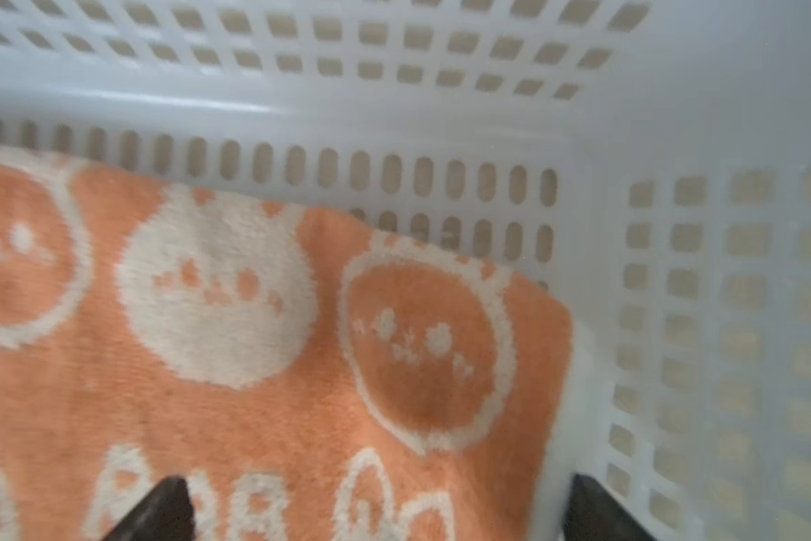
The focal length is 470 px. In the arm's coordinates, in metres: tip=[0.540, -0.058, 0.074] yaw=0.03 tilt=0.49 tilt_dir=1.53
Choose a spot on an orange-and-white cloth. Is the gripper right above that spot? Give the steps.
Orange-and-white cloth: at (10, 334)
Spot straight below the gripper: (367, 448)
Offset right in the image ≈ -0.092 m
Offset up in the image ≈ 0.029 m
Image right, in the arm's axes = (cos(yaw), sin(yaw)) = (cos(0.03), sin(0.03)) = (1.000, 0.030)
Image up, in the arm's axes = (-sin(yaw), cos(yaw)) = (-0.030, 1.000)
Move = offset right · image right + offset up · image up = -0.092 · (1.000, 0.030) + 0.029 · (-0.030, 1.000) = (-0.093, 0.026) m
Goal = tip + move = (0.540, -0.058) + (-0.093, 0.026) = (0.447, -0.032) m
Distance to move = √((-0.093)² + 0.026²) = 0.097 m
Lined up (within 0.02 m)? 0.097 ≥ 0.02, so no
